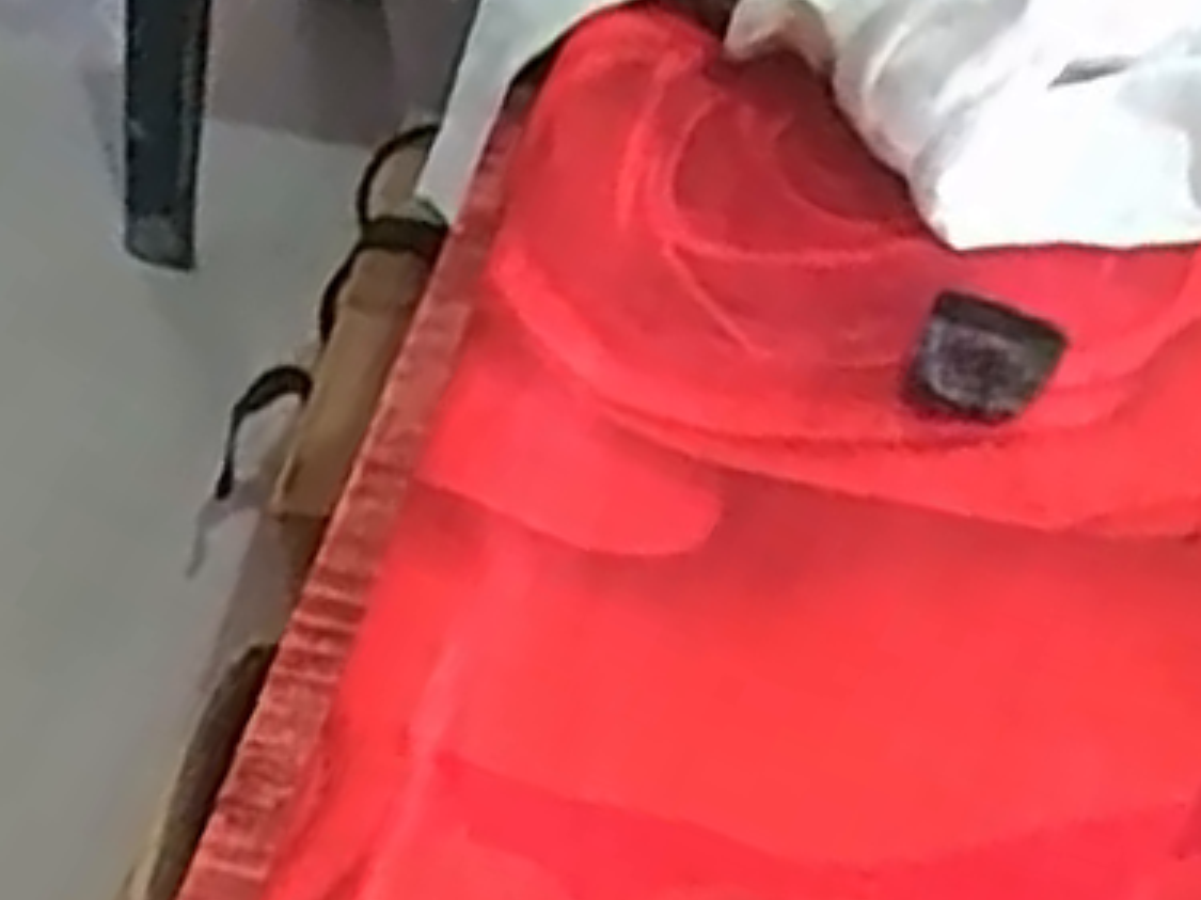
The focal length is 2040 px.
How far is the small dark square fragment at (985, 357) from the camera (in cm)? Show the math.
Endpoints: (916, 336), (1046, 387)
Actual size ≈ 2.5 cm
Size in pixels = √((1046 - 916)² + (387 - 336)²) = 140 px
Distance from the camera = focal length × actual size / size in pixels = 2040 × 2.5 / 140 = 36.4 cm
